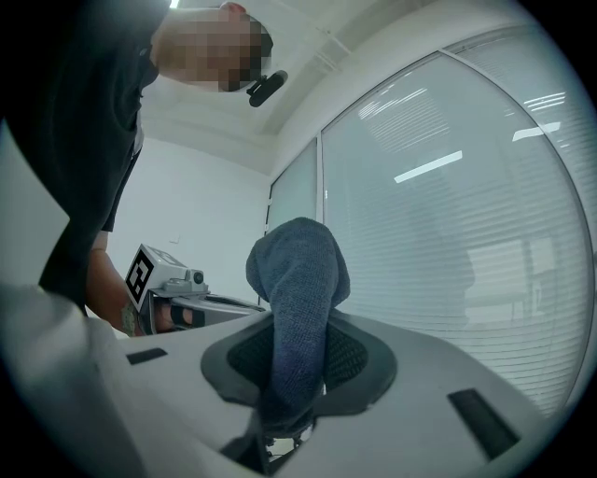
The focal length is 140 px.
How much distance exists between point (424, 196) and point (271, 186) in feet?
5.427

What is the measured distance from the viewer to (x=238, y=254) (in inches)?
54.41

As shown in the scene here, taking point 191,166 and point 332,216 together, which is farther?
point 191,166

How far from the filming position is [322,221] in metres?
0.806

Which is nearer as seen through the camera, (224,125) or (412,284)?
(412,284)

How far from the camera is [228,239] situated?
134.8 cm

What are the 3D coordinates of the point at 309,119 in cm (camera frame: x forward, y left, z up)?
(123.4, -10.2, 126.6)

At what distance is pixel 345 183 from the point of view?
2.379 feet

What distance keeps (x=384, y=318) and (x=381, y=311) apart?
3.0cm

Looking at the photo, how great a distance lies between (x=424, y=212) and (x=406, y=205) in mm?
76

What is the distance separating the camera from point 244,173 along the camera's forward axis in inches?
62.30

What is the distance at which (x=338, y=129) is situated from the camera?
848mm

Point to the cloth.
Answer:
[301, 280]

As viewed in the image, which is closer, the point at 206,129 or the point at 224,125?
the point at 206,129

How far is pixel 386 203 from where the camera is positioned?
0.518 meters

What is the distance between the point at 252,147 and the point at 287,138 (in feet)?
1.817

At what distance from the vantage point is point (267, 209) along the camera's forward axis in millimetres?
1664

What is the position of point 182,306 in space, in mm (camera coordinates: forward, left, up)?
(122, 132, -78)
